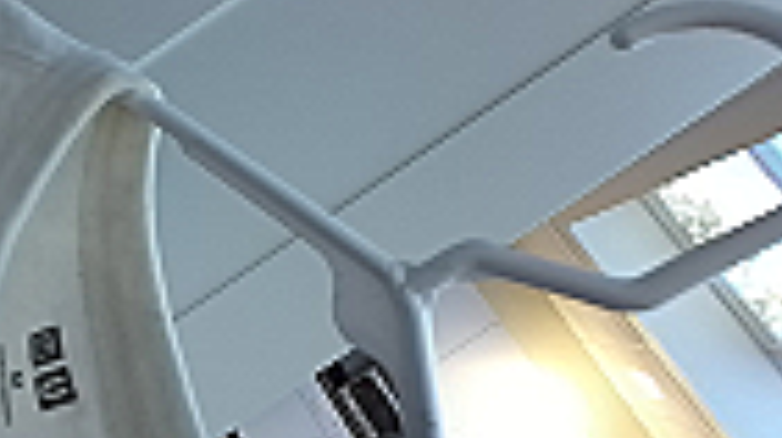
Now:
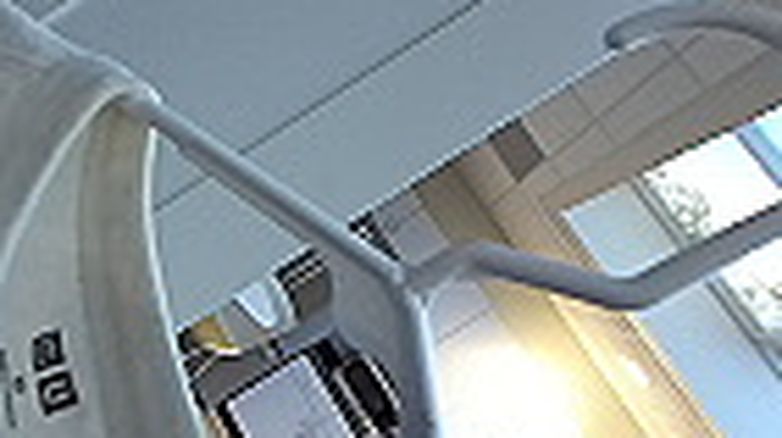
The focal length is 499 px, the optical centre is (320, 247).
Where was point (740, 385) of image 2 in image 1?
[755, 397]
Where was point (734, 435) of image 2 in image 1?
out of view
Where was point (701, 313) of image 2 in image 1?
[713, 325]
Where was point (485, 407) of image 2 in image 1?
[494, 422]
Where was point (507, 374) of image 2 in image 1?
[516, 388]
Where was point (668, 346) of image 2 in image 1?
[680, 358]
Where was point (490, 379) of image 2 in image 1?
[499, 393]
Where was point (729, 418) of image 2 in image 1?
[745, 431]
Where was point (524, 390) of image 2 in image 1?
[533, 404]
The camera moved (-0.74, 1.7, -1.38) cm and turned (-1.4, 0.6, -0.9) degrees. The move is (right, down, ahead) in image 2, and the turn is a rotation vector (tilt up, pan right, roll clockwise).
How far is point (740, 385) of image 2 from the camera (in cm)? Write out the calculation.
Match in image 1: (755, 397)
Lens distortion: small
Without the rotation = (755, 397) rotated by (1.4, -0.6, 0.9) degrees = (741, 389)
Disparity in y = 389 - 385 = 4 px, too small to triangulate
Estimated depth ~ 247.1 cm
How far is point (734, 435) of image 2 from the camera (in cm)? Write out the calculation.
Match in image 1: out of view, so can't triangulate
Estimated depth ~ 243.7 cm
